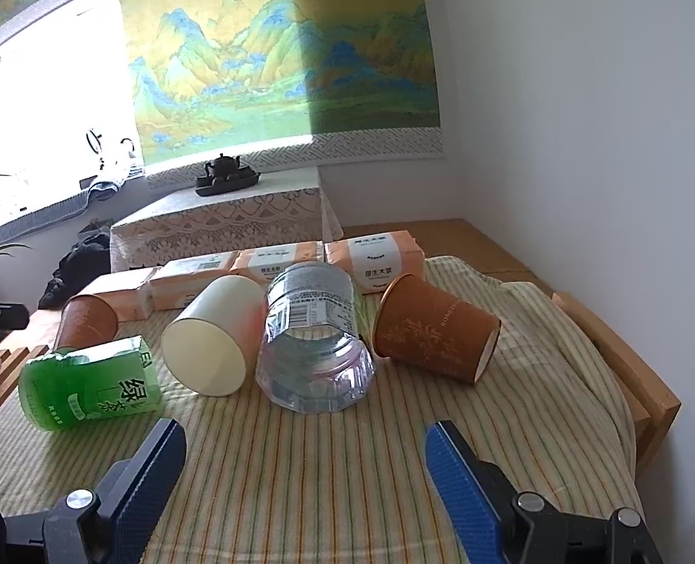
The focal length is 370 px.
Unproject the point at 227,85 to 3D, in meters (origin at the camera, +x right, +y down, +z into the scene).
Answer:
(-0.523, -0.930, 1.502)

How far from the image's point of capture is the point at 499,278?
1.180m

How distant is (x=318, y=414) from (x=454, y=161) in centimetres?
172.6

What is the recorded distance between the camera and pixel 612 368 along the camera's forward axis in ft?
1.017

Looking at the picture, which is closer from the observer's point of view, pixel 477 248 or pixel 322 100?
pixel 477 248

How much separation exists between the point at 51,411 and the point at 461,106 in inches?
71.59

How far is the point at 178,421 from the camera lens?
0.830ft

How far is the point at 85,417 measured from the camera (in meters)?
0.230

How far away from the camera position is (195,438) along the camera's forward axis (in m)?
0.236

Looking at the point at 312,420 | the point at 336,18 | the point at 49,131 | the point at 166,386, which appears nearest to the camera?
the point at 312,420

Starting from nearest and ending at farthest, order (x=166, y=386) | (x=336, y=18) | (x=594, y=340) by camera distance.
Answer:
(x=166, y=386) → (x=594, y=340) → (x=336, y=18)

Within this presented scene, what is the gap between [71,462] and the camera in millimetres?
203

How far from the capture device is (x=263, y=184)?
1293 millimetres

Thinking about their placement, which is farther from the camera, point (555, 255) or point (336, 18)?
point (336, 18)

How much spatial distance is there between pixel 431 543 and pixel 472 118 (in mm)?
1664

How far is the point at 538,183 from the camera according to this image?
1091 mm

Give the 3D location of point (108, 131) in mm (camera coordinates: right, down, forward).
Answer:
(-1558, -1076, 2003)

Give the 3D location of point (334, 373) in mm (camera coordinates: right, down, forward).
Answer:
(-8, 58, 234)

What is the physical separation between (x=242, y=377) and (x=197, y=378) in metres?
0.040

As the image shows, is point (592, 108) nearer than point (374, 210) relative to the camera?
Yes

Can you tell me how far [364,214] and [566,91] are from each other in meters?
1.153

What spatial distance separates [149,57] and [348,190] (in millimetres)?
1207

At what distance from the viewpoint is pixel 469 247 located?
146.3cm
